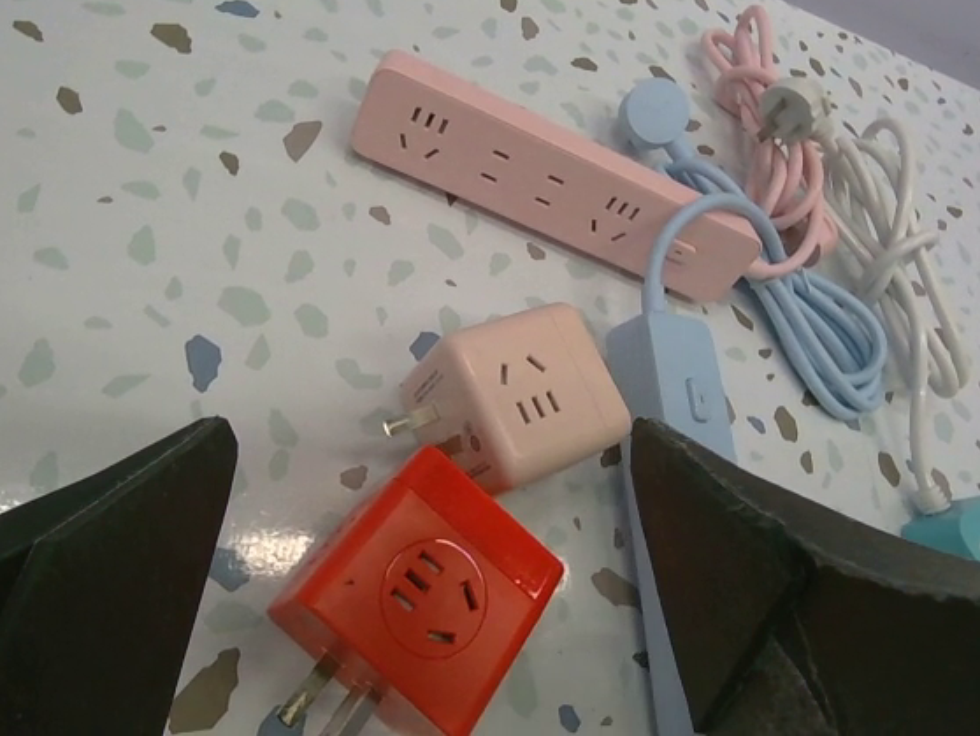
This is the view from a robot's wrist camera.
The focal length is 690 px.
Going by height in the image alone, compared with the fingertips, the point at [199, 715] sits lower.
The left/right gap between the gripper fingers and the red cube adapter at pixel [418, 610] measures 0.2 inches left.
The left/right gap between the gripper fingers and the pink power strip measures 1.9 inches right.
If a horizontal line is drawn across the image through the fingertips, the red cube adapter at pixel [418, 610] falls below it.
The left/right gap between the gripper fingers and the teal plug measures 10.0 inches right.
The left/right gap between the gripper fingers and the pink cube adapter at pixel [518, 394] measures 1.0 inches right.
